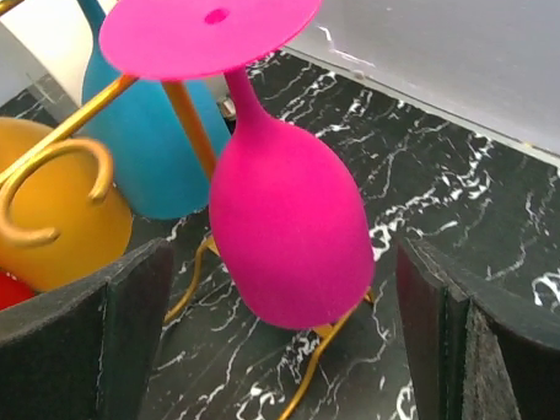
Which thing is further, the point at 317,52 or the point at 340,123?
the point at 317,52

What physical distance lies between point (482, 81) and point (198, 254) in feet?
1.157

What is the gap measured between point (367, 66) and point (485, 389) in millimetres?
578

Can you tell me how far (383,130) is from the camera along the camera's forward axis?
21.76 inches

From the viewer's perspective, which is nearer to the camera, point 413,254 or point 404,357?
point 413,254

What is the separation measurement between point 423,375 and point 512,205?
0.406m

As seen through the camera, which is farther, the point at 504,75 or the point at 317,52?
the point at 317,52

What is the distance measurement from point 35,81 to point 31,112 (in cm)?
21.2

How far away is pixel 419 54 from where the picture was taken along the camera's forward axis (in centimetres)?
54.5

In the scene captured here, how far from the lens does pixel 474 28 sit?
1.555ft

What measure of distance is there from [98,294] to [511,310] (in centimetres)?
7.8

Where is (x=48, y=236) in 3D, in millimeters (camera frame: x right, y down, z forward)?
(-57, 6, 123)

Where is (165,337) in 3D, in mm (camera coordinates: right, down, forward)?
(-107, 118, 462)

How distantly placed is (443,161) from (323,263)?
1.112ft

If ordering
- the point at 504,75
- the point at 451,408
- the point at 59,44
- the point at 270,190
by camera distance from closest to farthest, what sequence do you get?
the point at 451,408
the point at 270,190
the point at 59,44
the point at 504,75

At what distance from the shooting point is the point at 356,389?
15.90 inches

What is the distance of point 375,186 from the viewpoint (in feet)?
1.681

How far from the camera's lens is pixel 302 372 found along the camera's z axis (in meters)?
0.420

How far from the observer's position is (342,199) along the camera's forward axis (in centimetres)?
21.8

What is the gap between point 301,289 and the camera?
0.754 feet

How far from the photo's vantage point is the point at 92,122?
0.881 feet

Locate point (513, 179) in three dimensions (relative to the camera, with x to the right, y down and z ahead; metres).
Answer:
(0.243, -0.031, 0.485)

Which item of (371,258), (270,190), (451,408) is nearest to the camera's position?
(451,408)
